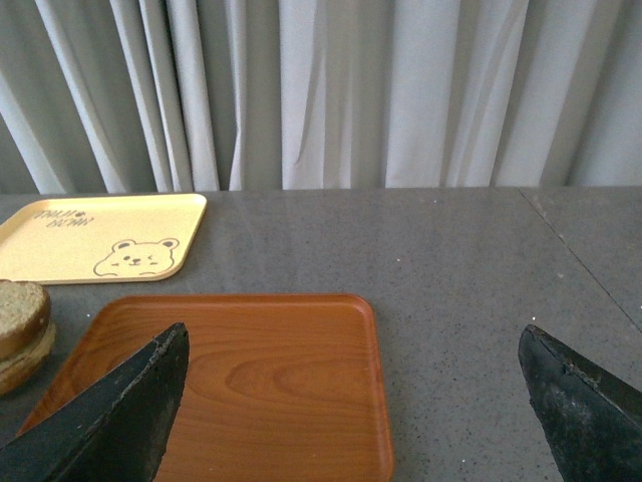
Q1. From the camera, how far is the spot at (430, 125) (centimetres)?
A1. 62.6 cm

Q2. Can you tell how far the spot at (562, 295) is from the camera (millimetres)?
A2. 471 mm

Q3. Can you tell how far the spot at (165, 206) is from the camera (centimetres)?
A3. 66.8 cm

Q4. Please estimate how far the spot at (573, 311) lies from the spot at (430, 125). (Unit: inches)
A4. 13.3 in

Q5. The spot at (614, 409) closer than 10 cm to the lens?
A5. yes

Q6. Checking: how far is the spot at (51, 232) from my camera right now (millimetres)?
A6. 607 mm

